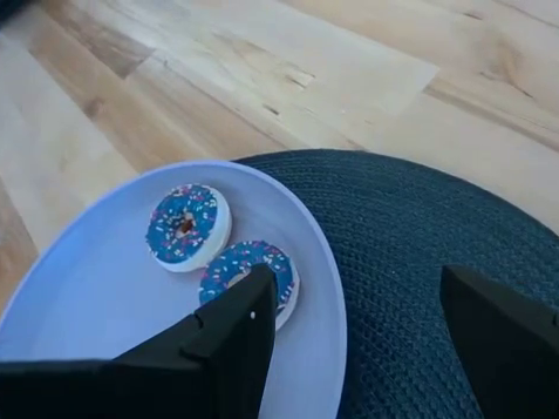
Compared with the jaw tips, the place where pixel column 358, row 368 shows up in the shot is lower.
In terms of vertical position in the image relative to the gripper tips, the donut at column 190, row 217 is further up.
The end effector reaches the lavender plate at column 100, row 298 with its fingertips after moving 13.9 cm to the left, 6.7 cm down and 9.1 cm forward.
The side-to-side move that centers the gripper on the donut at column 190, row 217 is 8.1 cm to the left.
